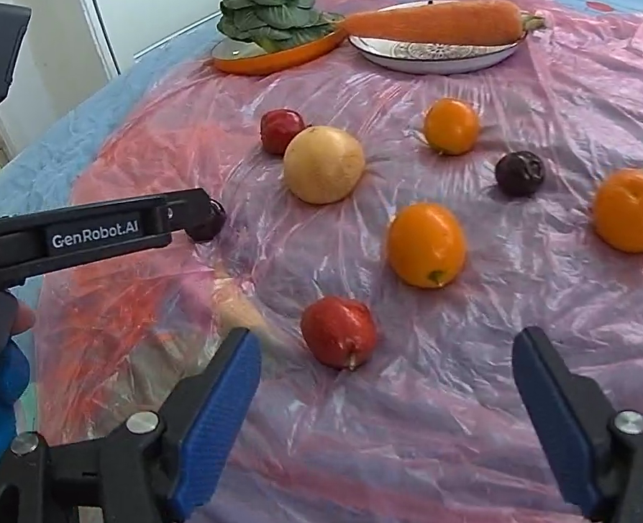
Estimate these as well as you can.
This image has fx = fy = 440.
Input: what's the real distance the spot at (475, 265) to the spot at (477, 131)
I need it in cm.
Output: 11.0 centimetres
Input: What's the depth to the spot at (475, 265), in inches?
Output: 8.3 inches
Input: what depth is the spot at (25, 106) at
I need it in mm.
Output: 1228 millimetres
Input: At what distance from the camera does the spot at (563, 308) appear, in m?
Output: 0.179 metres
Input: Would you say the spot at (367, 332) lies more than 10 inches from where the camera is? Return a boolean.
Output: false
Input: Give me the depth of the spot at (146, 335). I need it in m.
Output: 0.226 metres
